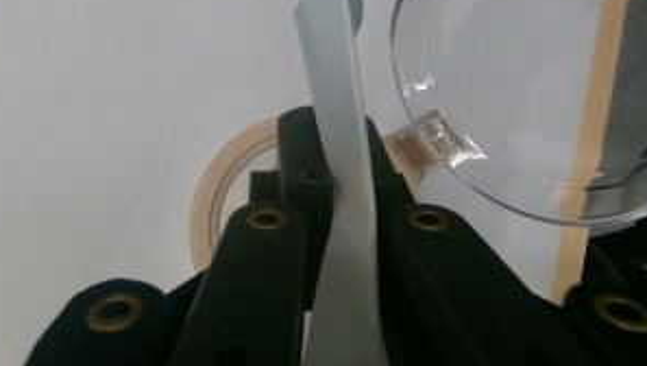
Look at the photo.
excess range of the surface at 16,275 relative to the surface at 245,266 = 16 cm
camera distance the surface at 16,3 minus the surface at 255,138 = 8 cm
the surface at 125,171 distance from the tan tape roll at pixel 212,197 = 11 cm
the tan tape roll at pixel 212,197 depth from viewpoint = 15 cm
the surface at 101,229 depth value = 23 cm
